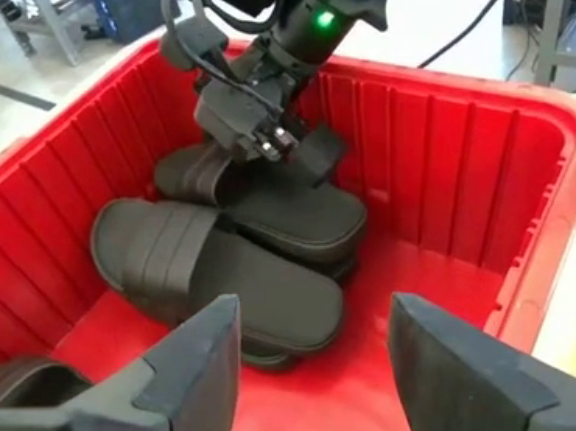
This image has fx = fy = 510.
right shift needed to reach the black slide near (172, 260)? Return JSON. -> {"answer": false}
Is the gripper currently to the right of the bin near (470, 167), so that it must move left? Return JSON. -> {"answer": false}
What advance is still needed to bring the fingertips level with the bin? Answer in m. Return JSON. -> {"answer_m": 0.318}
